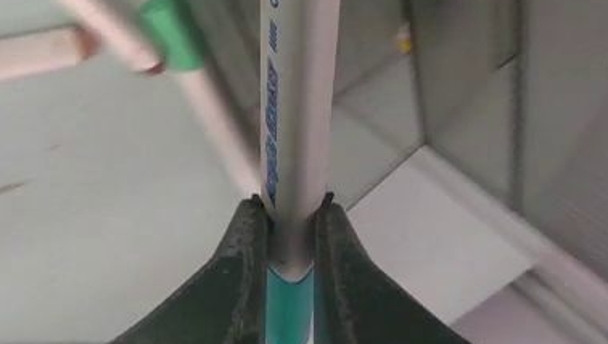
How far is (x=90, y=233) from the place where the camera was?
29.2 centimetres

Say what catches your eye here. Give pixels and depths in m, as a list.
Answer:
- green-capped marker [301, 36]: 0.108 m

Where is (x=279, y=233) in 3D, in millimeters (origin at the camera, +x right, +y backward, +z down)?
(-4, -119, 10)

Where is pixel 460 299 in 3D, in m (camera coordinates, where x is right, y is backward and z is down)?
(0.129, -0.580, 0.105)

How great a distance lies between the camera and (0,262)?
27.1 cm

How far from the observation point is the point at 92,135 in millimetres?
263

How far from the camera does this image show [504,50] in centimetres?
20.8

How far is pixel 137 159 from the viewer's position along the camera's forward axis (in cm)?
28.4

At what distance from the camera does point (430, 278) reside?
52.3cm

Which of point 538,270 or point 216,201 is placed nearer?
point 216,201

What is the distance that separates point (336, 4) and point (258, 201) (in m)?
0.047

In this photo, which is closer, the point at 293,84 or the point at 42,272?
the point at 293,84

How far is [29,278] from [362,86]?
0.173m

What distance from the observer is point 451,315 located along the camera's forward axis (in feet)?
1.932

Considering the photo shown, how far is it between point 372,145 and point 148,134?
9.9 cm

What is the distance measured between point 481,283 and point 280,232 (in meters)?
0.498

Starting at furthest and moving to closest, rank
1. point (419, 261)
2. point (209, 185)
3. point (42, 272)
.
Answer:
1. point (419, 261)
2. point (209, 185)
3. point (42, 272)

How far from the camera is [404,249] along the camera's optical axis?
47.2 centimetres
